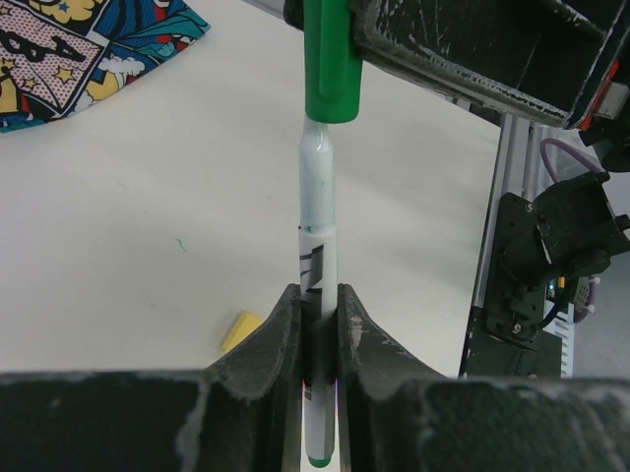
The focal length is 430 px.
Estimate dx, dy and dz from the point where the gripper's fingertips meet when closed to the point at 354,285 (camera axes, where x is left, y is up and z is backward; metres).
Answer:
(-0.040, -0.033, -0.293)

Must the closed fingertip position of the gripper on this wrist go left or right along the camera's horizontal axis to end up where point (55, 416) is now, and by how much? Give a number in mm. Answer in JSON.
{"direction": "left", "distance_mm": 22}

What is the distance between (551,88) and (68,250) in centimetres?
40.1

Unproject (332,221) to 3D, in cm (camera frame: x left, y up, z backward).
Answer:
(-0.4, 0.3, -10.2)

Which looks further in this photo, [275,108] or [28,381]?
[275,108]

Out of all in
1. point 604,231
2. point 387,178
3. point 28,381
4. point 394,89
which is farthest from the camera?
point 394,89

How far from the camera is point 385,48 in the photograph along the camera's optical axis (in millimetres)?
74

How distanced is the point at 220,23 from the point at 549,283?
1.739 feet

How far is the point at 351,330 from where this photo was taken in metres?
0.097

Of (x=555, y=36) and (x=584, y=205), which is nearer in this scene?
(x=555, y=36)

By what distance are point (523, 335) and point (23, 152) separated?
21.43 inches

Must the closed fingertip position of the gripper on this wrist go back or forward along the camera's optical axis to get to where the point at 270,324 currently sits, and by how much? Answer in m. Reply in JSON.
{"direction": "back", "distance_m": 0.046}

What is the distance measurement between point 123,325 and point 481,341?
13.97 inches

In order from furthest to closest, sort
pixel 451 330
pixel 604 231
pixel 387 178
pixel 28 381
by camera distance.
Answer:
pixel 387 178, pixel 451 330, pixel 604 231, pixel 28 381

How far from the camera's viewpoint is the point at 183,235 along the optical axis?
0.420m

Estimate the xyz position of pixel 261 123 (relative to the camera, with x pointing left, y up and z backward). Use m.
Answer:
(0.063, 0.133, -0.504)

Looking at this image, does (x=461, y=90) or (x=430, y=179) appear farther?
(x=430, y=179)

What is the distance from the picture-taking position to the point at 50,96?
418 mm

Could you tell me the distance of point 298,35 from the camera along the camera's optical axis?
585mm

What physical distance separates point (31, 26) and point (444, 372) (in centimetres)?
54.9

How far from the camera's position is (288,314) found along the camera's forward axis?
11.0 centimetres

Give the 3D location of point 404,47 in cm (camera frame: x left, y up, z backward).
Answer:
(-1.6, 3.4, -7.6)

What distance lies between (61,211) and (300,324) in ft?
1.248

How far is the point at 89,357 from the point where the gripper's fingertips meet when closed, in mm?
290

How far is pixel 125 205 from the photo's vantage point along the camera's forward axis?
41.9cm

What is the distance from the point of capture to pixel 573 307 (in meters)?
0.502

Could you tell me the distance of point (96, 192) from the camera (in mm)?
417
